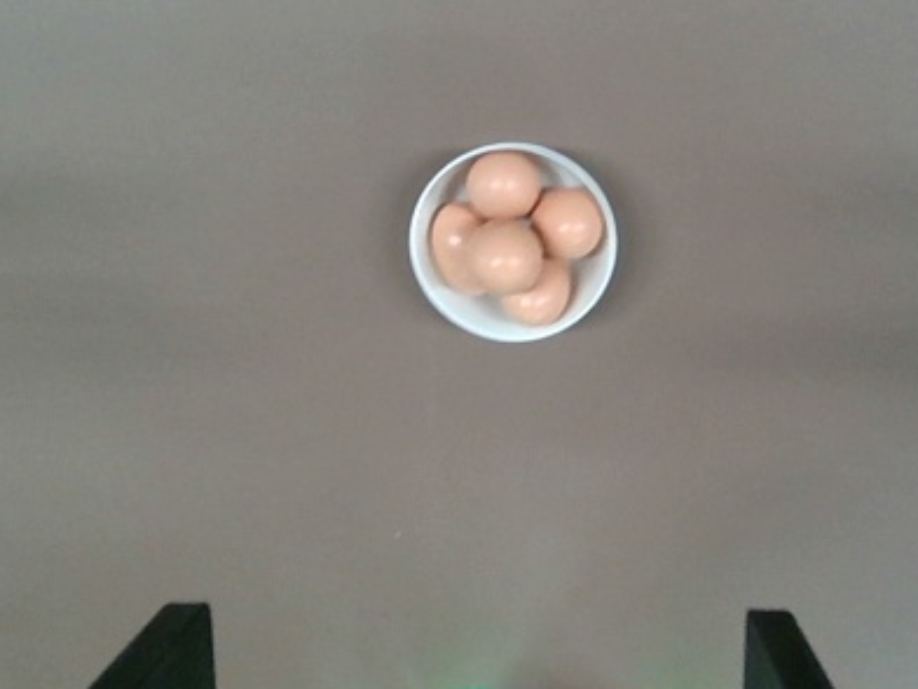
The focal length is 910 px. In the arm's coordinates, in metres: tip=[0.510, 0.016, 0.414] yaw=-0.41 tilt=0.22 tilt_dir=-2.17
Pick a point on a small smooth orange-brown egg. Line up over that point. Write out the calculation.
Small smooth orange-brown egg: pixel (570, 219)
Going straight down, the gripper lands at: (549, 176)
Gap right in the picture ≈ 0.012 m
Gap up in the picture ≈ -0.018 m
Picture right, in the arm's axes = (cos(yaw), sin(yaw)) = (cos(-0.41), sin(-0.41)) = (0.917, -0.399)
Picture up, in the arm's axes = (-sin(yaw), cos(yaw)) = (0.399, 0.917)
Move = gap right × picture right + gap up × picture up = 0.012 × (0.917, -0.399) + (-0.018) × (0.399, 0.917) = (0.004, -0.021) m
Goal = tip + move = (0.510, 0.016) + (0.004, -0.021) = (0.514, -0.005) m
Length of the move = √(0.004² + (-0.021)²) = 0.021 m
Lined up to begin with (within 0.02 m)? 0.021 ≥ 0.02, so no
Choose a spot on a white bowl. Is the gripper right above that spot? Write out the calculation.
White bowl: pixel (481, 317)
Going straight down, the gripper lands at: (549, 176)
Gap right in the picture ≈ -0.043 m
Gap up in the picture ≈ -0.083 m
Picture right, in the arm's axes = (cos(yaw), sin(yaw)) = (cos(-0.41), sin(-0.41)) = (0.917, -0.399)
Picture up, in the arm's axes = (-sin(yaw), cos(yaw)) = (0.399, 0.917)
Move = gap right × picture right + gap up × picture up = -0.043 × (0.917, -0.399) + (-0.083) × (0.399, 0.917) = (-0.073, -0.059) m
Goal = tip + move = (0.510, 0.016) + (-0.073, -0.059) = (0.437, -0.043) m
Length of the move = √((-0.073)² + (-0.059)²) = 0.094 m
Lined up (within 0.02 m)? 0.094 ≥ 0.02, so no
